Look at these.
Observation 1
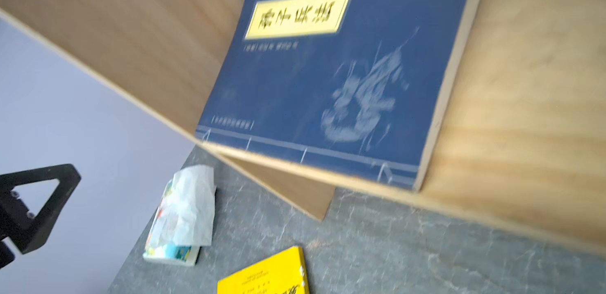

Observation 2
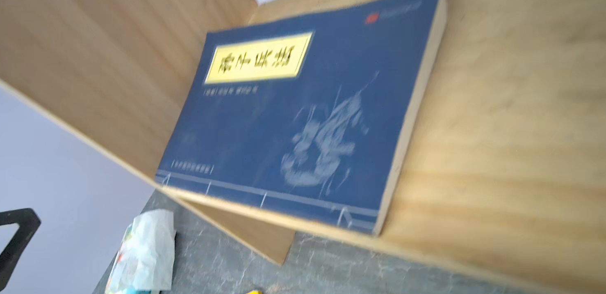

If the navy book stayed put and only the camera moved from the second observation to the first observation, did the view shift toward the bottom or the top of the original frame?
The bottom
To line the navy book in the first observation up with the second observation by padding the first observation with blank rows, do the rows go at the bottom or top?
Top
